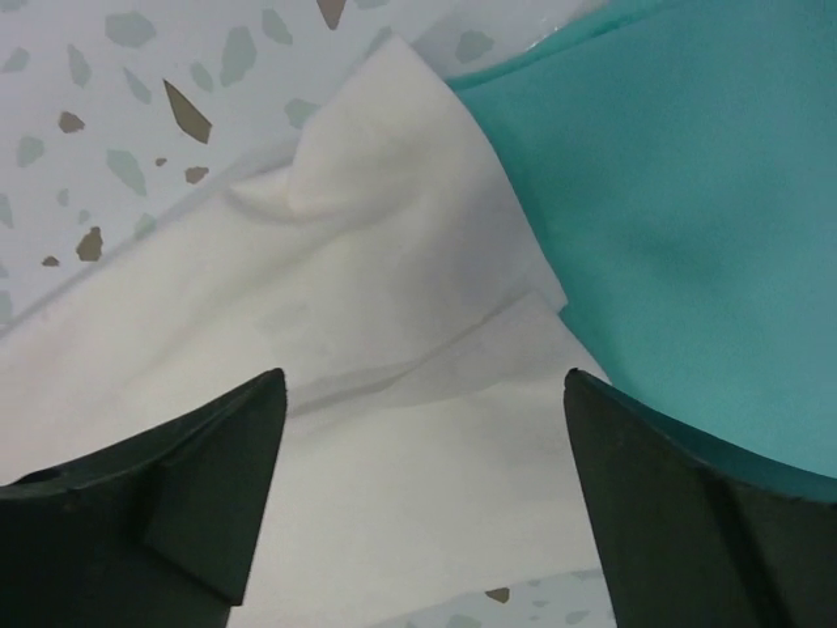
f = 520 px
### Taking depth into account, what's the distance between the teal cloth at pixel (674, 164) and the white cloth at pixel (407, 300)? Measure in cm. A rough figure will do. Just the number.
11

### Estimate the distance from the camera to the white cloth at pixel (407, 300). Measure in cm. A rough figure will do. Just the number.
21

